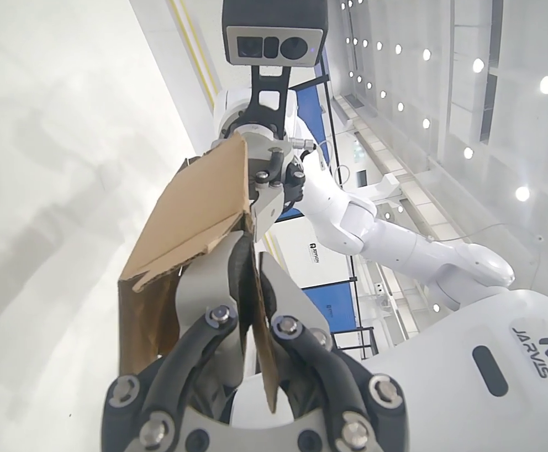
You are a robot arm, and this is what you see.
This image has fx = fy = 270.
Prompt: Which would the camera see as farther away: the spot at column 178, row 83 or the spot at column 444, row 69?
Response: the spot at column 444, row 69

Prompt: Distance from the spot at column 178, row 83 to the spot at column 444, row 69, in feet?
Response: 15.9 ft

Prompt: Which is more close to camera, the spot at column 125, row 163 or the spot at column 472, row 89?
Response: the spot at column 125, row 163

